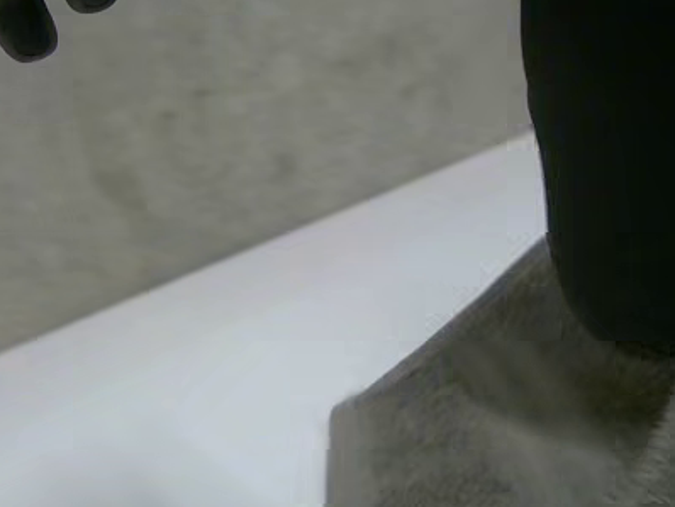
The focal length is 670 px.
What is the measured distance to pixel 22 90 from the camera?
543 millimetres

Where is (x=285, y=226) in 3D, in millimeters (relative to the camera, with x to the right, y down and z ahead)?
(-56, -30, 716)

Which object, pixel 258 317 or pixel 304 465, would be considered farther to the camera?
pixel 258 317

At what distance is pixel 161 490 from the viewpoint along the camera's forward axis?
41.1 cm

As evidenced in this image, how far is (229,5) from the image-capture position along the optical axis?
650 millimetres

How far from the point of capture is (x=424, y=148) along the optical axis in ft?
2.728

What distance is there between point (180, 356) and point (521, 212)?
378 millimetres

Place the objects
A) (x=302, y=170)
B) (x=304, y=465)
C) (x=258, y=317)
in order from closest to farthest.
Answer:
(x=304, y=465)
(x=258, y=317)
(x=302, y=170)

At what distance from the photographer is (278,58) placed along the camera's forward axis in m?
0.691

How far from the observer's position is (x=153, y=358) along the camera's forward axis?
52.3 cm

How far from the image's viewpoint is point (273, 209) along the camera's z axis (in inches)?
27.87

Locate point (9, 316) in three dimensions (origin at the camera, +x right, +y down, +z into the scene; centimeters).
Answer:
(-28.2, 5.4, 55.7)

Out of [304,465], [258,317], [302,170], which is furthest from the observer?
[302,170]

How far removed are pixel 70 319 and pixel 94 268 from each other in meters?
0.050

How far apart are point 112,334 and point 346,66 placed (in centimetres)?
39.4

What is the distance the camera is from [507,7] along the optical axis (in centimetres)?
89.7

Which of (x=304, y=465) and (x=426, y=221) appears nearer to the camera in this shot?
(x=304, y=465)

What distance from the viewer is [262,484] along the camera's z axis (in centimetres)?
41.4

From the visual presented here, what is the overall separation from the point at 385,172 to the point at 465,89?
0.568 feet

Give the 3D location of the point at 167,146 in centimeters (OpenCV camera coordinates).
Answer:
(-16.4, -10.3, 62.7)

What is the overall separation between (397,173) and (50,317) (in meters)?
0.429

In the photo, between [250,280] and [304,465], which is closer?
[304,465]

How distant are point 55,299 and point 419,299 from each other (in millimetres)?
319
